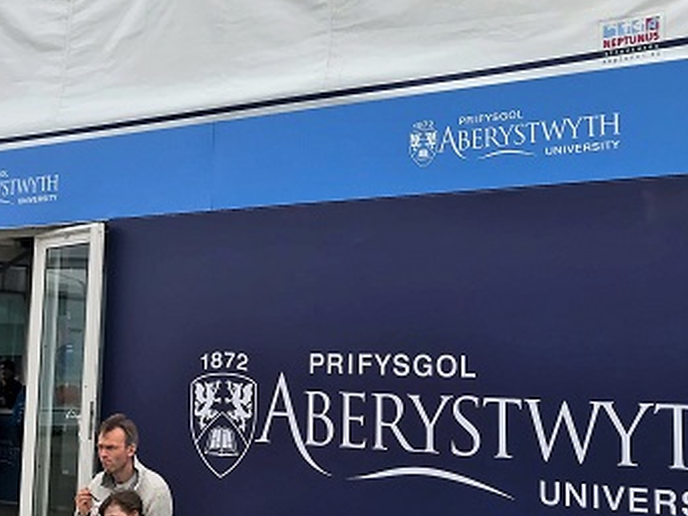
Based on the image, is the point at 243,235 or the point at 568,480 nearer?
the point at 568,480

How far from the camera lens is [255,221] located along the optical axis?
20.8 feet

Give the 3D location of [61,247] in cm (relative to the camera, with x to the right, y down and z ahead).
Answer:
(-177, -6, 723)

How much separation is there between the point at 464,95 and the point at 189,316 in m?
2.02

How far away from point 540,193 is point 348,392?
4.59ft

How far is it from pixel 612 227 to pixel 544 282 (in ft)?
1.31

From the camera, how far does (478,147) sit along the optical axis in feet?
18.5

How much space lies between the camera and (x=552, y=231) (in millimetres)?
5388

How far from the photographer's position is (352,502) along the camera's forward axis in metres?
5.82

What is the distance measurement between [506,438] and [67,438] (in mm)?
3051

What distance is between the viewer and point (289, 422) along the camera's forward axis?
6.08m

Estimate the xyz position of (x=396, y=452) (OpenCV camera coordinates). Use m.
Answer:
(0.25, 0.94, 5.70)

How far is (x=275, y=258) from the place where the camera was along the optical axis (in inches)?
246

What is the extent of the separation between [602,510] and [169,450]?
253cm

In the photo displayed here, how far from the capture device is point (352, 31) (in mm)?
6383

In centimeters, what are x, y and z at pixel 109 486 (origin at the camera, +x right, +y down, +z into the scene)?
(-110, 107, 543)

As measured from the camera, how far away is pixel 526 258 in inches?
215

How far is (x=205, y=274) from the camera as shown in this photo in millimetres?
6503

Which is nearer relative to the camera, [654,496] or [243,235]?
[654,496]

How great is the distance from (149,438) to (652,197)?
313 centimetres

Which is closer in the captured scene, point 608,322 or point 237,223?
point 608,322
